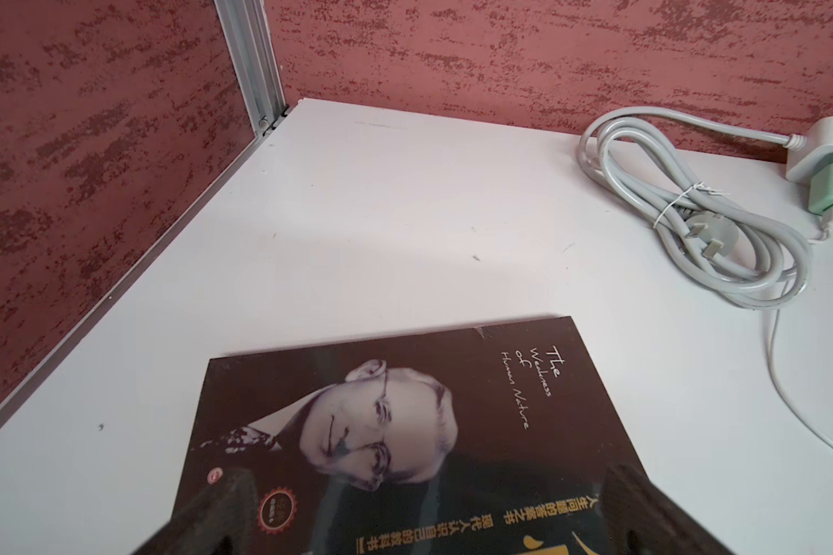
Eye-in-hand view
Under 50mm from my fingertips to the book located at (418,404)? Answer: Nope
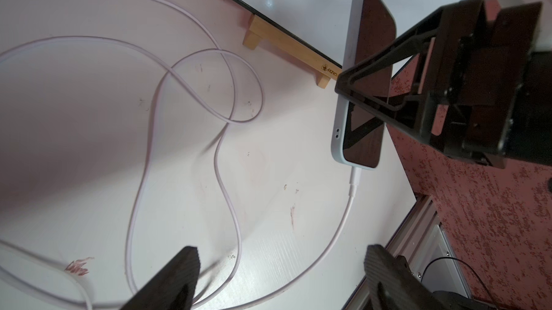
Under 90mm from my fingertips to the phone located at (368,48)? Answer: Nope
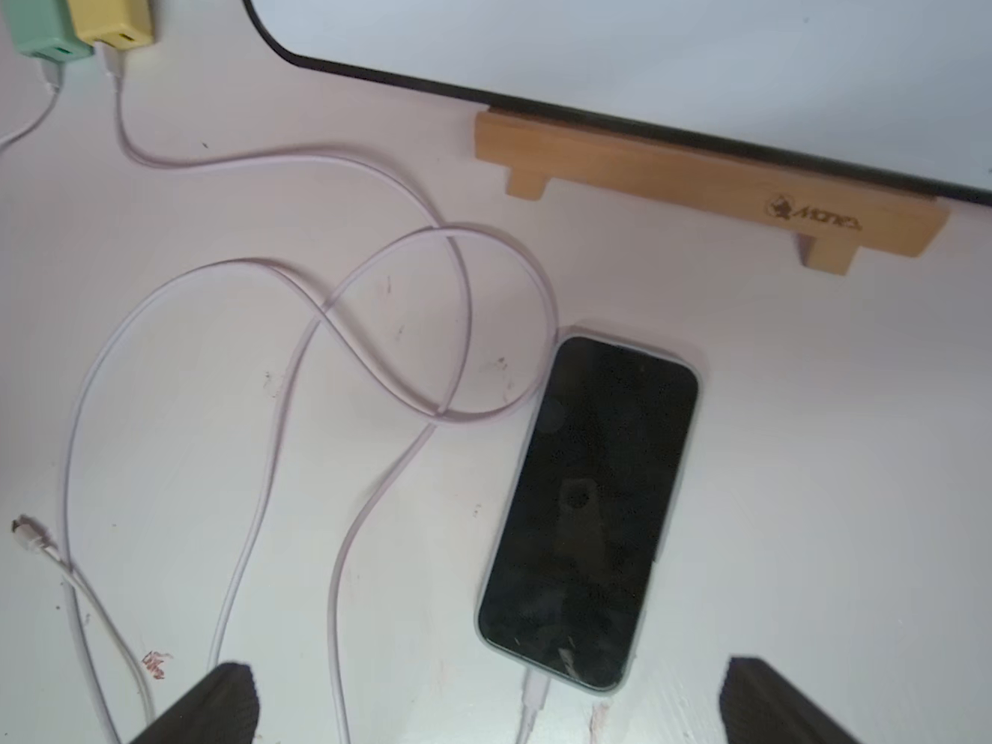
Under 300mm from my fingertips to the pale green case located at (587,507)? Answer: Yep
